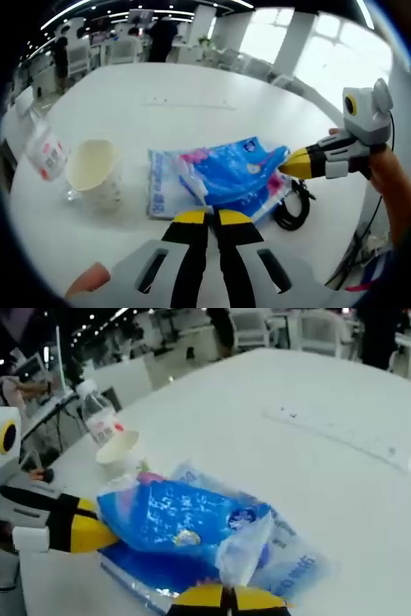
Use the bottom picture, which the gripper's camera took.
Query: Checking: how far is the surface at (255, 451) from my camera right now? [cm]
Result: 32.4 cm.
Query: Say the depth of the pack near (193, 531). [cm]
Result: 14.9 cm.
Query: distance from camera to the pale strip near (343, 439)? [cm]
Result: 29.7 cm.
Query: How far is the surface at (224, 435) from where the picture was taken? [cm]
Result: 37.9 cm.
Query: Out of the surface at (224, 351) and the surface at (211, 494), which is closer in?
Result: The surface at (211, 494).
